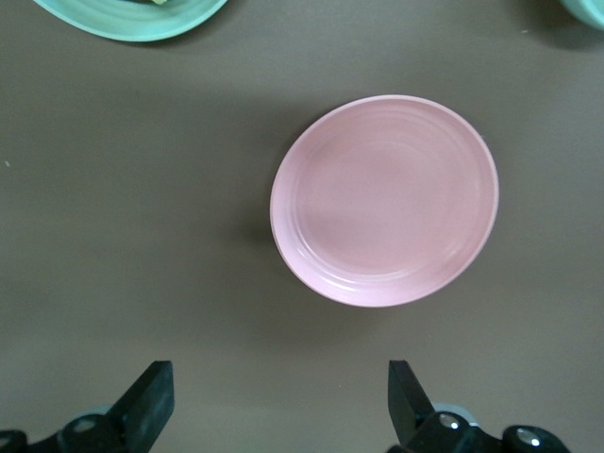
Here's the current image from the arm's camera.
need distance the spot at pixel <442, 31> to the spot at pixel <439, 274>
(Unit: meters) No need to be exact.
0.21 meters.
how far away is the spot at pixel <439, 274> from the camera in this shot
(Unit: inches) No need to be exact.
14 inches.
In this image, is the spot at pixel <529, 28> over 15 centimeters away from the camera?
Yes.
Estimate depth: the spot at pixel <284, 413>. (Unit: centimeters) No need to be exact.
46 centimeters.
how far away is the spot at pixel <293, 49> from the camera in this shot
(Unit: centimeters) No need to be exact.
29 centimeters.
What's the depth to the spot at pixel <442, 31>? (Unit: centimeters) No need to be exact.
28 centimeters.
